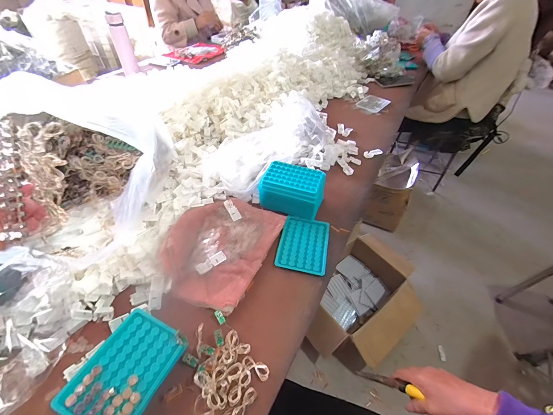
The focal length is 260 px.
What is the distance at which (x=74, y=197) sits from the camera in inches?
19.95

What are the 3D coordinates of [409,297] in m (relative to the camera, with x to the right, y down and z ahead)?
(0.572, 0.388, 1.102)

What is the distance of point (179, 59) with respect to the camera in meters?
1.312

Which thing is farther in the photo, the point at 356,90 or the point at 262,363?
the point at 356,90

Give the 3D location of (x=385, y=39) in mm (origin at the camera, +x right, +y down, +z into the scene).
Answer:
(461, -712, 1088)

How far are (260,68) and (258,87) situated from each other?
10.4cm

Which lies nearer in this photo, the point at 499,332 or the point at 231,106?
the point at 231,106

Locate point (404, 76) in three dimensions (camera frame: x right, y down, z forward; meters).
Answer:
(0.587, -0.599, 1.174)

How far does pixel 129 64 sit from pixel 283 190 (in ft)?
3.310

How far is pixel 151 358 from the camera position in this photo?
0.348 metres

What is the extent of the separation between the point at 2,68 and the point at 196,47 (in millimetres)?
993

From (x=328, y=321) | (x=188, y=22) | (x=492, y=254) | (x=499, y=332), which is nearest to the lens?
(x=328, y=321)

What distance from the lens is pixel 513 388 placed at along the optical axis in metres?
1.049

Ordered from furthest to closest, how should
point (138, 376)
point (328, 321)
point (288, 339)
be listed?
point (328, 321) > point (288, 339) > point (138, 376)

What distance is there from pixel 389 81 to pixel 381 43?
0.657ft

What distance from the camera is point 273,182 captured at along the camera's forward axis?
0.548 meters

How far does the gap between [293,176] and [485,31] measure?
1.112 m

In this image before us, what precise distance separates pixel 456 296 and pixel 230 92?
1.432 m

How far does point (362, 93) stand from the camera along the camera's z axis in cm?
103.4

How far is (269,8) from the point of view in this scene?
1.697 m

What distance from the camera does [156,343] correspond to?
0.360m

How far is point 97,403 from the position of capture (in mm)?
308

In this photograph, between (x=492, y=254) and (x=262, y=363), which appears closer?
(x=262, y=363)
